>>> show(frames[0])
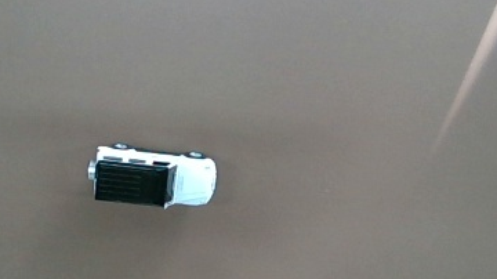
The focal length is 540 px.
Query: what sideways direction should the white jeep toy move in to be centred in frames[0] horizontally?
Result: right
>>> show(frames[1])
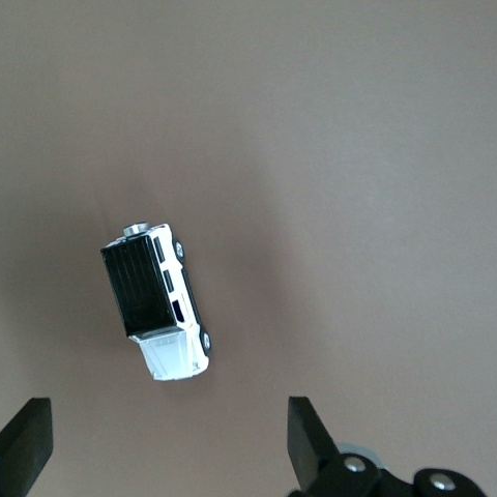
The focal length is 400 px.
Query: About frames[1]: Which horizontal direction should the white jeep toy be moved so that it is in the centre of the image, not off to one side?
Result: right
